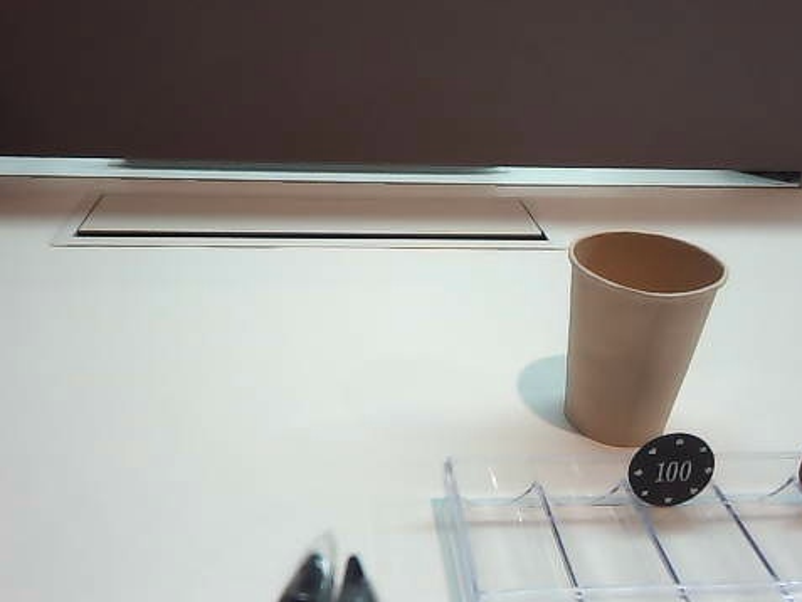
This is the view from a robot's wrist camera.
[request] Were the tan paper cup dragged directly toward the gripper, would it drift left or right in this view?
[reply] left
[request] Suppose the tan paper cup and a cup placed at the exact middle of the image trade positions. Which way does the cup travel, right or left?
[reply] right
